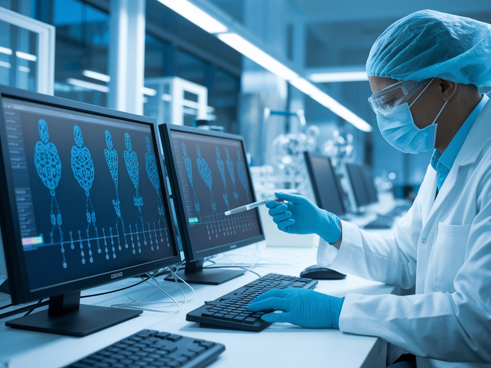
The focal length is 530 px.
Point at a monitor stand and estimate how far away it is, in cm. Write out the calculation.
Location: (72, 317)
Edge pixels: (6, 322), (141, 312)
Size in pixels = sqrt((141 - 6)**2 + (322 - 312)**2) = 135 px
Real size ~ 25.9 cm
Distance from the camera = focal length * real size / size in pixels = 530 * 25.9 / 135 = 101.7 cm
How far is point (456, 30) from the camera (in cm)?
115.9
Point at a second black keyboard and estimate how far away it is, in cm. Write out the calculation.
Location: (241, 300)
Edge pixels: (188, 320), (315, 280)
Size in pixels = sqrt((315 - 188)**2 + (320 - 280)**2) = 133 px
Real size ~ 26.8 cm
Distance from the camera = focal length * real size / size in pixels = 530 * 26.8 / 133 = 106.8 cm
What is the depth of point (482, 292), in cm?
91.7
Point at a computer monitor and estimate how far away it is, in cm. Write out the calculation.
Location: (75, 202)
Edge pixels: (52, 96), (102, 328)
Size in pixels = sqrt((102 - 52)**2 + (328 - 96)**2) = 237 px
Real size ~ 44.0 cm
Distance from the camera = focal length * real size / size in pixels = 530 * 44.0 / 237 = 98.4 cm
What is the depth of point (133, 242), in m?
1.087
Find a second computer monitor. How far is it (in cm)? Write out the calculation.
Location: (209, 196)
Edge pixels: (198, 129), (223, 281)
Size in pixels = sqrt((223 - 198)**2 + (281 - 129)**2) = 154 px
Real size ~ 40.9 cm
Distance from the camera = focal length * real size / size in pixels = 530 * 40.9 / 154 = 140.8 cm
